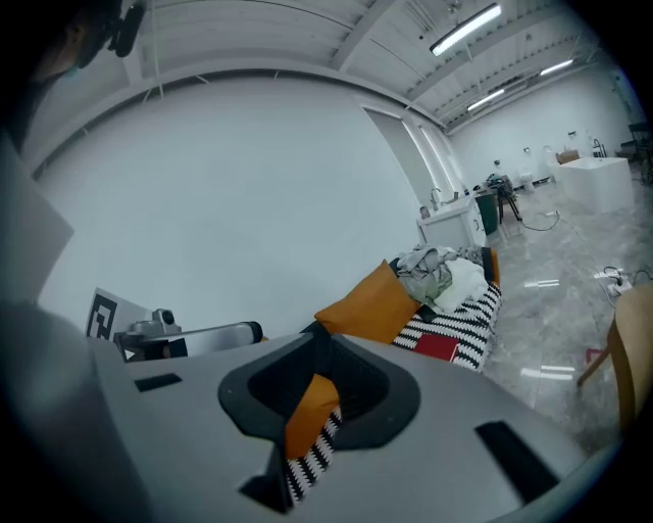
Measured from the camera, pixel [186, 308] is 21.9 inches away.
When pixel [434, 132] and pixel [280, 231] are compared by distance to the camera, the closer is pixel [280, 231].
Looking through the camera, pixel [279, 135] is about 34.3 inches away.
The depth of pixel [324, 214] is 37.1 inches.
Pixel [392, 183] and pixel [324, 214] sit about 33.6 inches from each other.
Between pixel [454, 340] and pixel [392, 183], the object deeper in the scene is pixel [392, 183].
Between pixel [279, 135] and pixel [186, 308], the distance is 46.3 inches.
